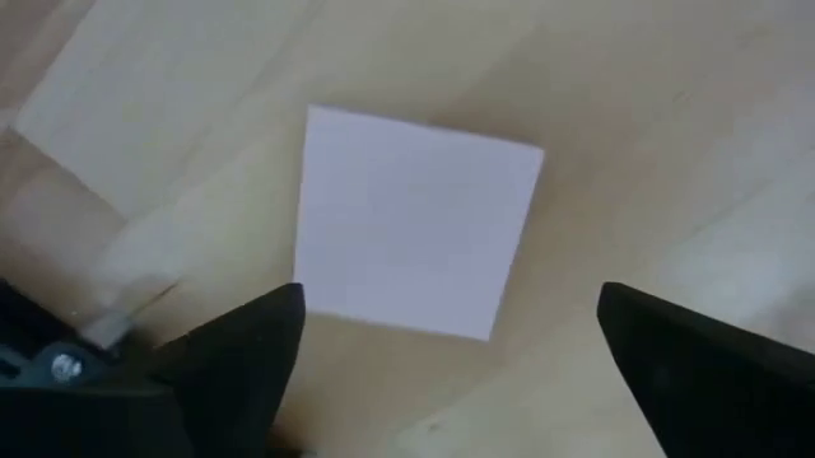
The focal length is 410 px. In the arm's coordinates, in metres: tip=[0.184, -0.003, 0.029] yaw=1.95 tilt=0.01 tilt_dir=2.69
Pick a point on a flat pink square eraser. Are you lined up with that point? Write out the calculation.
Flat pink square eraser: pixel (414, 223)
Spot straight below the gripper: (438, 246)
Offset right in the image ≈ -0.008 m
Offset up in the image ≈ 0.009 m
Image right, in the arm's axes = (cos(yaw), sin(yaw)) = (cos(1.95), sin(1.95)) = (-0.370, 0.929)
Image up, in the arm's axes = (-sin(yaw), cos(yaw)) = (-0.929, -0.370)
Move = offset right · image right + offset up · image up = -0.008 · (-0.370, 0.929) + 0.009 · (-0.929, -0.370) = (-0.005, -0.011) m
Goal = tip + move = (0.184, -0.003) + (-0.005, -0.011) = (0.179, -0.014) m
Length of the move = √((-0.005)² + (-0.011)²) = 0.012 m
Lined up (within 0.02 m)? 0.012 < 0.02, so yes
